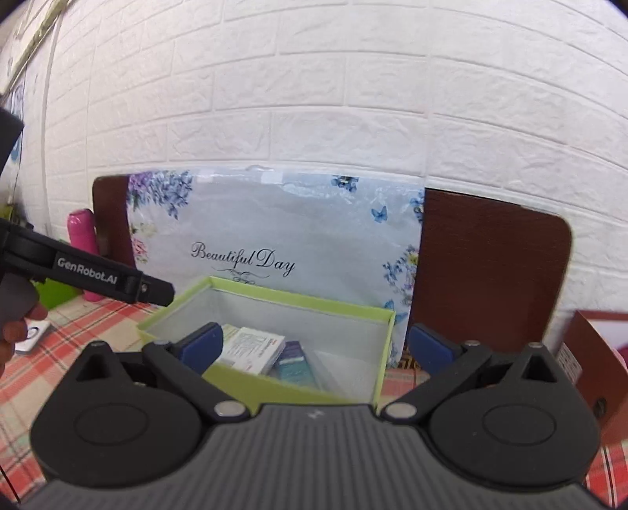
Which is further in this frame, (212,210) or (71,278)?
(212,210)

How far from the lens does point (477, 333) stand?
333 millimetres

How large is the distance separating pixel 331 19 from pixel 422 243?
313 mm

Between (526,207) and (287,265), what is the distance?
31.5cm

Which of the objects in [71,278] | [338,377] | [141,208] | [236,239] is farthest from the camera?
[141,208]

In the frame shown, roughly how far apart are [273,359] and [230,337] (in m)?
0.069

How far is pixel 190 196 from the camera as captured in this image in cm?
40.2

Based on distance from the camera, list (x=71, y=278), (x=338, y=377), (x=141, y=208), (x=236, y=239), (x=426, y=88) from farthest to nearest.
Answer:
(x=141, y=208)
(x=236, y=239)
(x=338, y=377)
(x=426, y=88)
(x=71, y=278)

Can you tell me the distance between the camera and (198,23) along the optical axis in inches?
13.23

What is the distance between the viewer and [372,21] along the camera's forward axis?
27.7 cm

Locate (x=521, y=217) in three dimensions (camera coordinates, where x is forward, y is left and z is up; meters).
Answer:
(0.280, -0.243, 0.042)

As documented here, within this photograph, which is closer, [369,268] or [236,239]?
[369,268]

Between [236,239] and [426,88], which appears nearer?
[426,88]

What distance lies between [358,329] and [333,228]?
13.5cm

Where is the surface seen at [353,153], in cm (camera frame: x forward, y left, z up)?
(34.2, -4.8, 12.3)

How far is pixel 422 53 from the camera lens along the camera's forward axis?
0.275m

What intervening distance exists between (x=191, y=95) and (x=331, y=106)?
0.229 metres

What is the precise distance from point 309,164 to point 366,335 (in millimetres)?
232

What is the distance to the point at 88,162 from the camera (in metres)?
0.499

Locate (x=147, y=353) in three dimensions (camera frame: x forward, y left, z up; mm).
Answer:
(75, 51, -31)

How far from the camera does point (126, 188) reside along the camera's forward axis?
0.449 meters

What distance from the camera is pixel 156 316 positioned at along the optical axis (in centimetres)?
32.1

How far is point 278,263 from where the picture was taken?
38.9 cm
